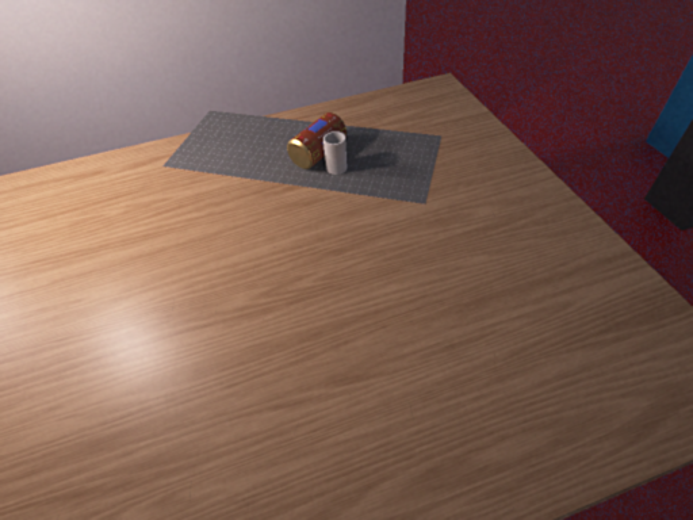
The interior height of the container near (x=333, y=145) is 0.064 meters.
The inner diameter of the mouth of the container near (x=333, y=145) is 0.037 meters.
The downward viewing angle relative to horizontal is 50 deg.
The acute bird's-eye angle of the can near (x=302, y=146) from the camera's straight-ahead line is 40 deg.
